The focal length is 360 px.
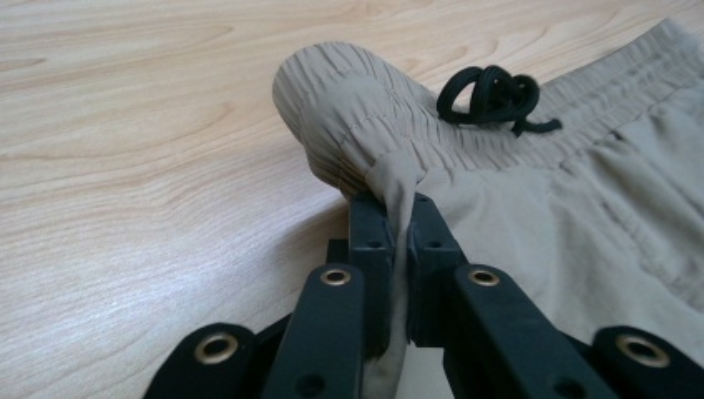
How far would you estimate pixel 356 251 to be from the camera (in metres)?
0.080

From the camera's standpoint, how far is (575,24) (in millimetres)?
322

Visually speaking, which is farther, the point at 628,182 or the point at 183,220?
the point at 628,182

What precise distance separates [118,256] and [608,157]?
0.279 m

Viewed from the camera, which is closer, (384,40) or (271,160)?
(271,160)

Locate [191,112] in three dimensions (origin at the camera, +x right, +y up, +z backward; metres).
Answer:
(-0.083, 0.045, -0.185)

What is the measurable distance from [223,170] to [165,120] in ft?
0.138

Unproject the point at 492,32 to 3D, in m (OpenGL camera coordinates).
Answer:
(0.111, 0.133, -0.285)

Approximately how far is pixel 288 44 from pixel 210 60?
0.164 feet

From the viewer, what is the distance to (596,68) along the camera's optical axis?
28.0 cm

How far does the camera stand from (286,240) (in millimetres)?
160

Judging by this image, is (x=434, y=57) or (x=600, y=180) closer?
(x=600, y=180)

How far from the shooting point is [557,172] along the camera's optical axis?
224mm

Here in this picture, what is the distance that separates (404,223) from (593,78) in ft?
0.877

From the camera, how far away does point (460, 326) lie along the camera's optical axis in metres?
0.068

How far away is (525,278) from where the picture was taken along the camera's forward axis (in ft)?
0.580

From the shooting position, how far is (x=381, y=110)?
0.115 metres
